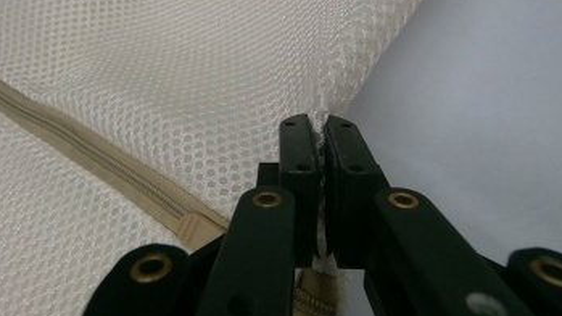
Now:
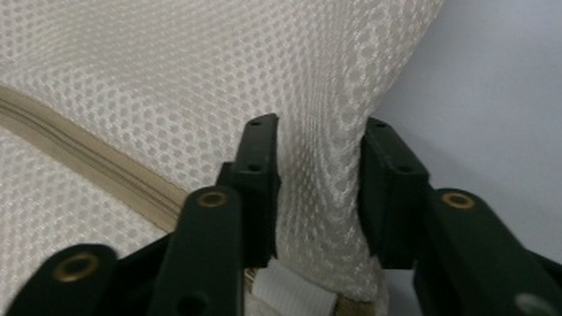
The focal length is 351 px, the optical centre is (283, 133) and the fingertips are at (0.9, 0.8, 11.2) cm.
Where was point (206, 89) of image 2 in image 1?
[210, 103]
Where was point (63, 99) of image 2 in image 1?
[91, 114]
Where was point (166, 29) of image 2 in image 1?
[176, 62]
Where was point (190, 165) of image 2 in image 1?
[197, 169]
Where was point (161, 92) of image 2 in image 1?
[172, 105]
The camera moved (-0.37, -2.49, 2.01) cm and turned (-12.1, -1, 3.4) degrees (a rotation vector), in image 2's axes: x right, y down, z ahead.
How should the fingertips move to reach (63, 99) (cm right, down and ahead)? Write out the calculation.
In image 1: (91, 114)
Lens distortion: small
Corrected for the turn = (91, 114) rotated by (12.1, 1, -3.4) degrees = (90, 50)
Disparity in y = 50 - 99 = -49 px
Pixels from centre = 50 - 133 = -83 px
Depth = (focal length * move down - pixels from centre * move ahead) / disparity = (351 * (-2.49) - (-83) * 2.01) / (-49) = (-873.99 - (-166.83)) / (-49) = -707.16 / (-49) = 14.4 cm
Right of the camera = (x - centre x) * depth / focal length = (63 - 283) * 14.4 / 351 = -9.0 cm
Down from the camera = (y - centre y) * depth / focal length = (99 - 133) * 14.4 / 351 = -1.4 cm
Offset = (right, down, depth) - fingertips = (-9.0, -1.4, 14.4) - (0.9, 0.8, 11.2) = (-9.9, -2.2, 3.2) cm
Is that point where the fingertips would close? no
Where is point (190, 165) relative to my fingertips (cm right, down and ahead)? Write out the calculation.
In image 1: (197, 169)
Lens distortion: small
Corrected for the turn = (197, 169) rotated by (12.1, 1, -3.4) degrees = (204, 99)
Disparity in y = 99 - 165 = -66 px
Pixels from centre = 99 - 133 = -34 px
Depth = (focal length * move down - pixels from centre * move ahead) / disparity = (351 * (-2.49) - (-34) * 2.01) / (-66) = (-873.99 - (-68.34)) / (-66) = -805.65 / (-66) = 12.2 cm
Right of the camera = (x - centre x) * depth / focal length = (190 - 283) * 12.2 / 351 = -3.2 cm
Down from the camera = (y - centre y) * depth / focal length = (165 - 133) * 12.2 / 351 = 1.1 cm
Offset = (right, down, depth) - fingertips = (-3.2, 1.1, 12.2) - (0.9, 0.8, 11.2) = (-4.1, 0.3, 1.0) cm
Is that point where the fingertips would close? maybe
